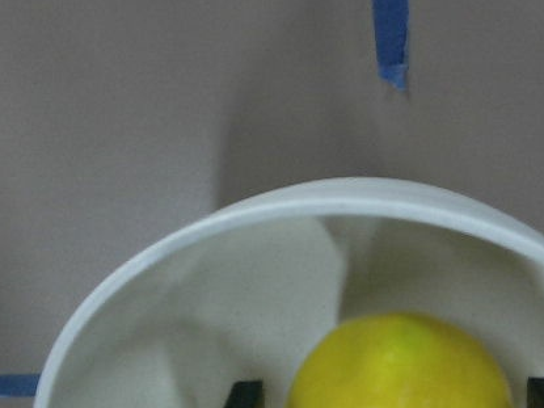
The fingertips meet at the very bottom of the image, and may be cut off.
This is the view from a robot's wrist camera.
To line the gripper up with the lemon near (400, 407), it needs to move 0.1 cm right.
From the viewpoint of this photo, the lemon near (400, 407) is 15.0 cm away.
